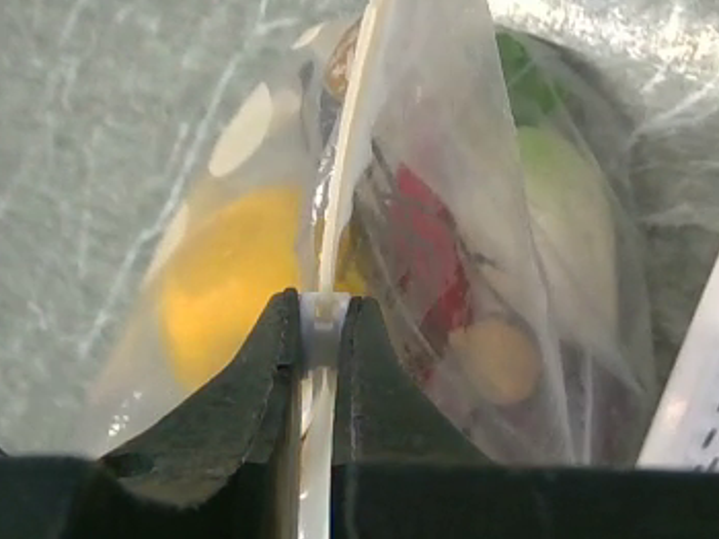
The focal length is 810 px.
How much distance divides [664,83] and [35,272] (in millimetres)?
433

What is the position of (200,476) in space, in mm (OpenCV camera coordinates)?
(-14, 18, 71)

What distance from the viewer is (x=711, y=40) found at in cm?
27.7

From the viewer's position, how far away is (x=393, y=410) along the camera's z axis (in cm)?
9.2

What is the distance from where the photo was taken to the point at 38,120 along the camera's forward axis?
53.5 centimetres

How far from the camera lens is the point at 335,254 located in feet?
0.489

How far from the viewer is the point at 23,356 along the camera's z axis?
0.576 meters

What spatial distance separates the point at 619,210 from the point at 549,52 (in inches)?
2.68

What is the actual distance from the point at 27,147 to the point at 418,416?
1.711 feet

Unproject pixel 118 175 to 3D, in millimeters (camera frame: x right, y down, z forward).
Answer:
(-147, -57, 488)

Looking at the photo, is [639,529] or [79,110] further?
[79,110]

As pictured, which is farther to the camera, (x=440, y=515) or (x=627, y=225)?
(x=627, y=225)

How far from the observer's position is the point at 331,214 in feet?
0.486

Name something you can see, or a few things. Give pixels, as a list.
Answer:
- zipper (350, 136)
- food (226, 270)

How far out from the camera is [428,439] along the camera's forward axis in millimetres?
84

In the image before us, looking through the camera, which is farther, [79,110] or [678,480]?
[79,110]

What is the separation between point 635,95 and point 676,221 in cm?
4.8

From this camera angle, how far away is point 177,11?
17.33 inches
